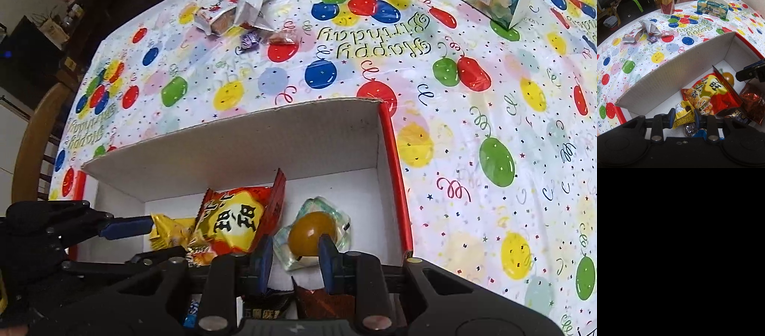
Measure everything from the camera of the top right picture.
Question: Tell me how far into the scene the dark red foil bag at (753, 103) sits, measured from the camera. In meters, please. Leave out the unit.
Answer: 0.171

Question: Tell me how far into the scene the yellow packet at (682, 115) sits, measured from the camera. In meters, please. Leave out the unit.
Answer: 0.143

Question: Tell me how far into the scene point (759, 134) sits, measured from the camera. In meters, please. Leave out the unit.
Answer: 0.048

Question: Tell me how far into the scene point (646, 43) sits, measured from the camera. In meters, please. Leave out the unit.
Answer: 0.312

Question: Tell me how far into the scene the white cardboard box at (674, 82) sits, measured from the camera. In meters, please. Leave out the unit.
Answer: 0.191

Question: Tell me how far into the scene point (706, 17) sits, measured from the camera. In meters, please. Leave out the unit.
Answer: 0.387

